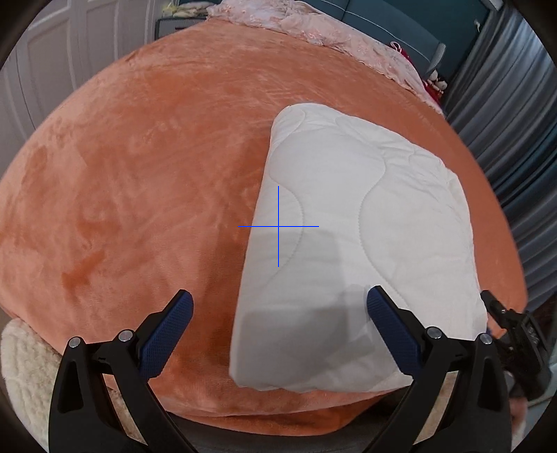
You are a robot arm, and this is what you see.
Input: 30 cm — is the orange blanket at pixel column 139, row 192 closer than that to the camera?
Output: yes
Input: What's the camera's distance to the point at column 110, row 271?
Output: around 14.5 cm
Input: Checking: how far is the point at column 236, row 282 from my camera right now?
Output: around 18.0 cm
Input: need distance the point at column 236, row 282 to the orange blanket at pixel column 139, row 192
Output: around 13.9 cm
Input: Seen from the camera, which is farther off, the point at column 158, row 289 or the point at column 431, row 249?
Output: the point at column 158, row 289
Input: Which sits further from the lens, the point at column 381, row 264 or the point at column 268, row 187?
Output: the point at column 268, row 187
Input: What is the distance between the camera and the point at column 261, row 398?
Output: around 13.8 cm
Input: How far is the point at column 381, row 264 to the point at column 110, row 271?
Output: around 21.5 cm
